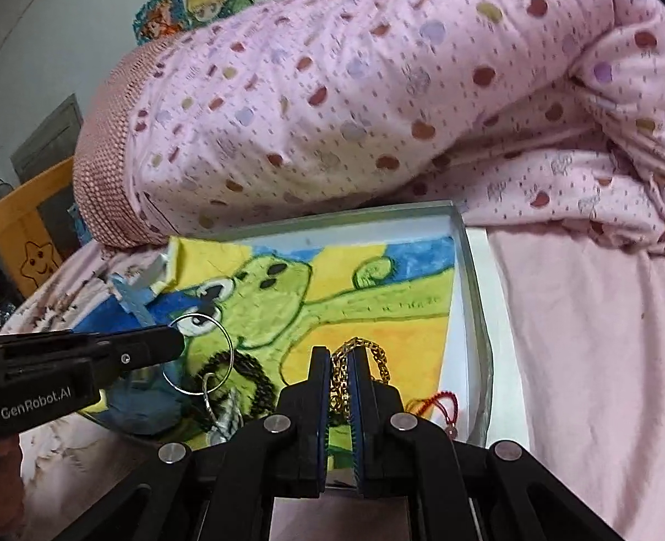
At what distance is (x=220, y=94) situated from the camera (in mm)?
322

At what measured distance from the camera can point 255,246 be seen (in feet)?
1.241

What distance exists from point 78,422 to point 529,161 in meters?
0.496

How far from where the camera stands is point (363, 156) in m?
0.281

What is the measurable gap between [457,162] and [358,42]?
15.9 centimetres

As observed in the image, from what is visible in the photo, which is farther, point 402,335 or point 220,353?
point 220,353

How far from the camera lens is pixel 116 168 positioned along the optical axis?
1.318 ft

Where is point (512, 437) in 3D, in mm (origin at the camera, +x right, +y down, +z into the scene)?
(94, 88, 144)

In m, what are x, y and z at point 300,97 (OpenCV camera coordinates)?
(-0.029, -0.152, 0.269)

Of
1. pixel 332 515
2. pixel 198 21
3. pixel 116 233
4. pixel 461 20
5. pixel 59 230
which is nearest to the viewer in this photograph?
pixel 332 515

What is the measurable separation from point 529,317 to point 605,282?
75mm

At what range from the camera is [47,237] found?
505 mm

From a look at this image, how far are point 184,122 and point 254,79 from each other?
0.382 feet

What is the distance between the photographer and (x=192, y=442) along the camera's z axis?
195mm

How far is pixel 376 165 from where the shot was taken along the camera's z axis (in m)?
0.288

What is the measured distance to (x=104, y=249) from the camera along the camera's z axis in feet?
1.715

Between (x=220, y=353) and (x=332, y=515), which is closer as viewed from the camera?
(x=332, y=515)
